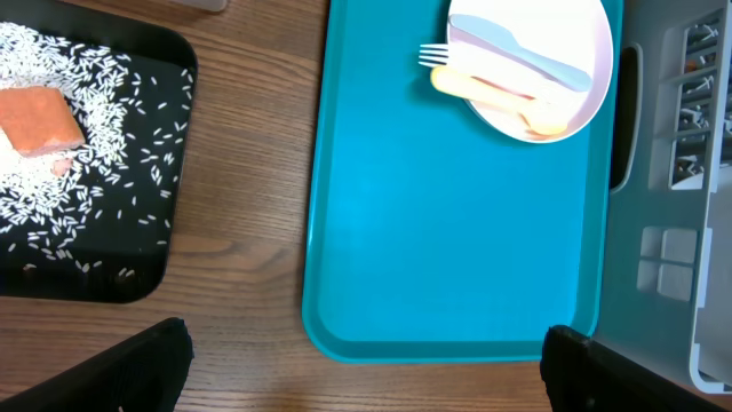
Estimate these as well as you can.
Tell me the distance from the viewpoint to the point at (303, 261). About 31.4 cm
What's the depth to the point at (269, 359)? About 30.6 cm
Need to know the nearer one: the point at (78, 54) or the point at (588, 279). The point at (78, 54)
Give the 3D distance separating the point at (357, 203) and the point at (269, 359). About 15.0 cm
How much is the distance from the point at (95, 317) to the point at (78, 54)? About 19.3 cm
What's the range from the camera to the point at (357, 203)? About 32.4 cm
